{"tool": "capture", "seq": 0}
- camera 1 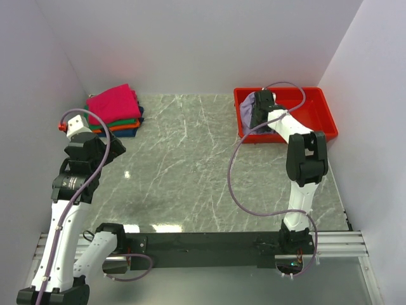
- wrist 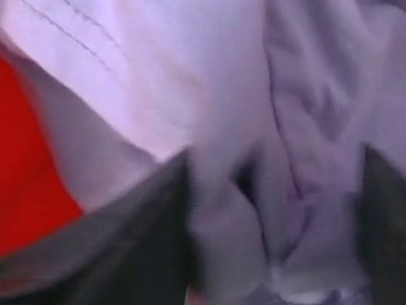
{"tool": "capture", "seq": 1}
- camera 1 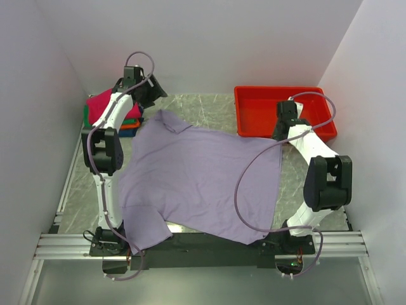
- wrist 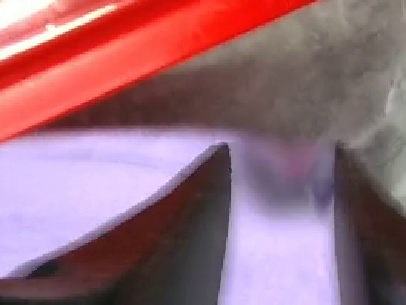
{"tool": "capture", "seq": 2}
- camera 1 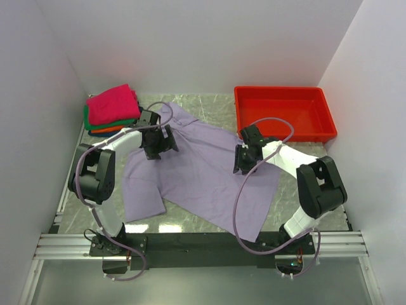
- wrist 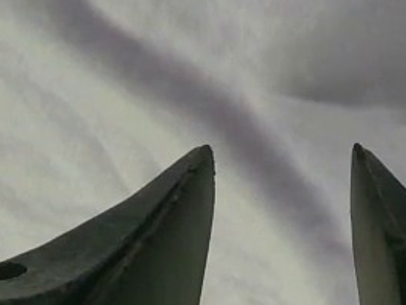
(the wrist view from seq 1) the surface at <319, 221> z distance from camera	25.0 centimeters
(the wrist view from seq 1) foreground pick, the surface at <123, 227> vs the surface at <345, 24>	The surface at <123, 227>
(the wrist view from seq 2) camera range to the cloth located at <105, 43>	18.1 centimeters
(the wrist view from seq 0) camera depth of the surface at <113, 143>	18.4 centimeters
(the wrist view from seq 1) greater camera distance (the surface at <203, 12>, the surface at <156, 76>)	The surface at <156, 76>
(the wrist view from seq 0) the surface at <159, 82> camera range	11.9 centimeters
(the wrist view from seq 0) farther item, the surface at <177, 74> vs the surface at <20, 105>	The surface at <20, 105>
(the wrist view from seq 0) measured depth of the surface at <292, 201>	13.8 centimeters
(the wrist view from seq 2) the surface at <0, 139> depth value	22.8 centimeters
